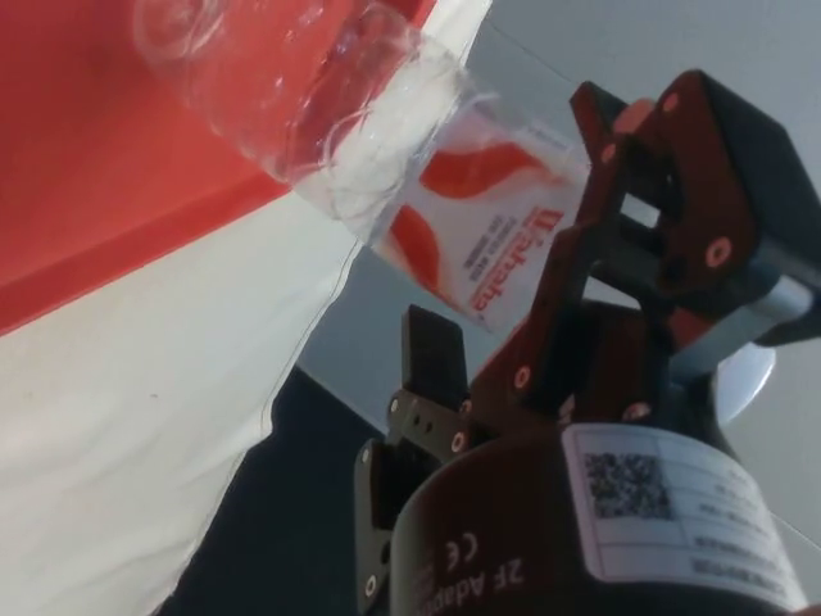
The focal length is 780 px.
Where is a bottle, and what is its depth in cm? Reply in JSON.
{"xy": [352, 108], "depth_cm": 22.9}
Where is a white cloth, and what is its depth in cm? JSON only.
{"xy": [137, 390], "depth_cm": 47.9}
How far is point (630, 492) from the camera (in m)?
0.110
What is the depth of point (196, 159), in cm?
34.5
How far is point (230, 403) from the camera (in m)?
0.687
